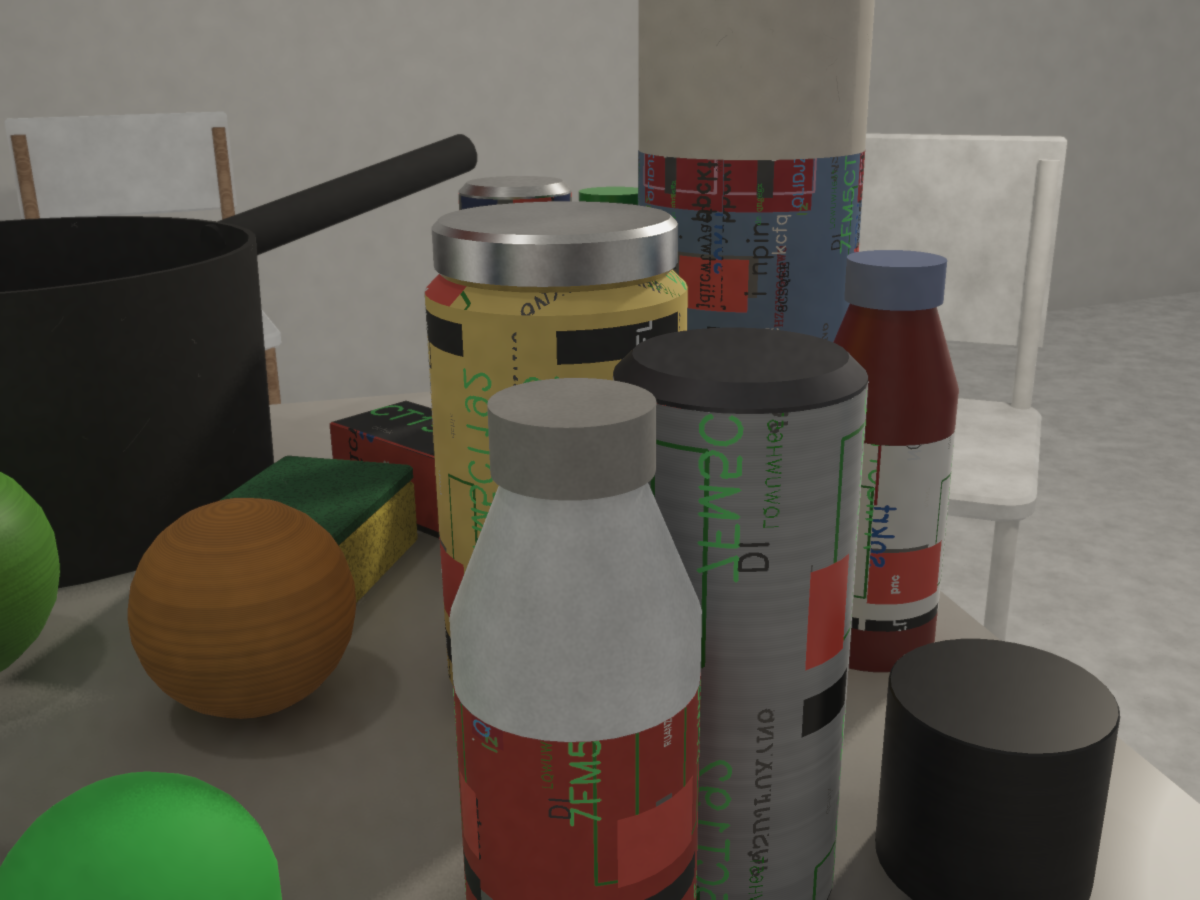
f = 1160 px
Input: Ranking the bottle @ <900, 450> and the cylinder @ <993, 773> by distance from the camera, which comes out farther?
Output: bottle
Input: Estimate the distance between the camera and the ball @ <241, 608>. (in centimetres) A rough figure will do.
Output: 32
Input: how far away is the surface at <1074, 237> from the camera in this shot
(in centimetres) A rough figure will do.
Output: 431
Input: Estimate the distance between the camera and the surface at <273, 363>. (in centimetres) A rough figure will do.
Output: 223
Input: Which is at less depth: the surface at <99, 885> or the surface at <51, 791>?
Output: surface at <99, 885>
